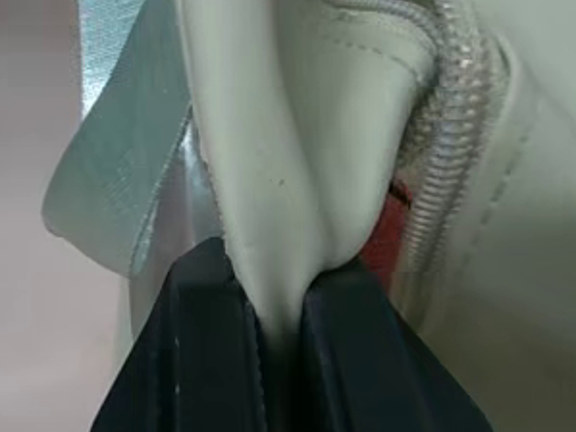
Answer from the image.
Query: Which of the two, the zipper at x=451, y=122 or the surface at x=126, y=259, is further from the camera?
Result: Looks like the surface at x=126, y=259.
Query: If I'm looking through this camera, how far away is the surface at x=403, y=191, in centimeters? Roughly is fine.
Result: 10 centimeters from the camera.
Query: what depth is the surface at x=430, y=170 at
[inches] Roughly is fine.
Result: It's roughly 4 inches from the lens.
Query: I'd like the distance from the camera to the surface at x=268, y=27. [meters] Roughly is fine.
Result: I'd estimate 0.08 meters.
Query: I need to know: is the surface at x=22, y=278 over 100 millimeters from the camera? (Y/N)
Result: Y
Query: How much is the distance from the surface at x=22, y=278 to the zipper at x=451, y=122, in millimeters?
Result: Around 171 millimeters, point to point.
